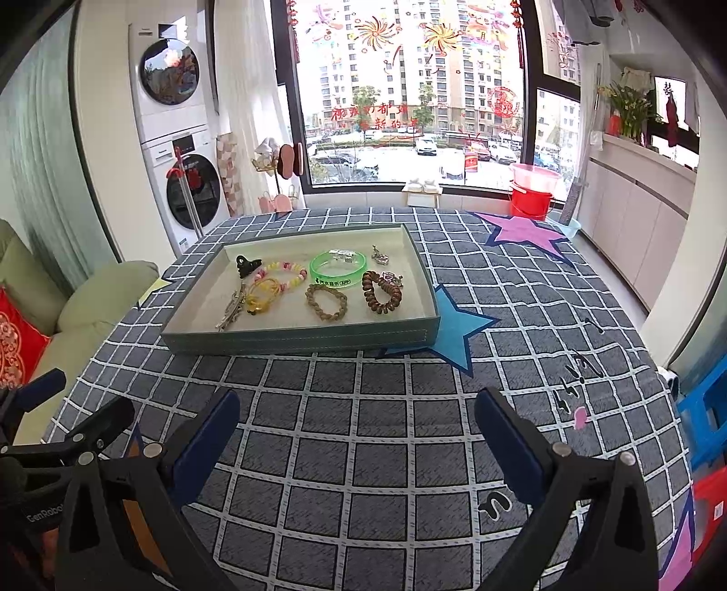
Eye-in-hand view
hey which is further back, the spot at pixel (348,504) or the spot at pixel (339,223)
The spot at pixel (339,223) is the more distant one.

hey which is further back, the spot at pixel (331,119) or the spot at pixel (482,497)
The spot at pixel (331,119) is the more distant one.

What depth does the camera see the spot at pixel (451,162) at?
The spot at pixel (451,162) sits about 1.79 m away.

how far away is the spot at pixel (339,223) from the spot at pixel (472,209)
roughly 1.78 m

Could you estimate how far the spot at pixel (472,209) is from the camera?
It's about 1.90 m away.

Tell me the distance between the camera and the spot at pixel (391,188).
The camera is 1.95 m from the spot at pixel (391,188).

